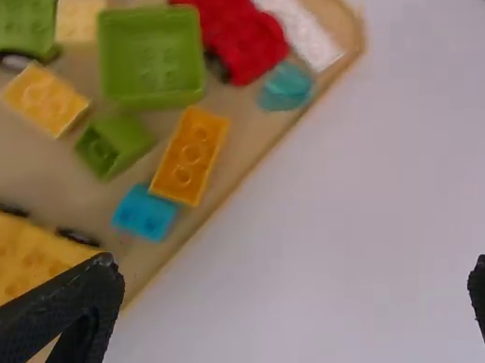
Need to know how long the smaller yellow brick @ (x=45, y=98) is before moving on. No need to be exact.
Answer:
Roughly 2 inches
depth from camera for the smaller yellow brick @ (x=45, y=98)
No need to be exact.
Answer:
Roughly 9 inches
Tell me if the smaller yellow brick @ (x=45, y=98) would slide into a 0.85 inches opening without touching the sides. True or false?
Answer:
False
Could you tell me whether the blue brick @ (x=145, y=212) would fit into a gap 3.1 inches wide? True or false?
Answer:
True
Next: the white plate or the green open box, which is closer to the camera?
Answer:
The green open box
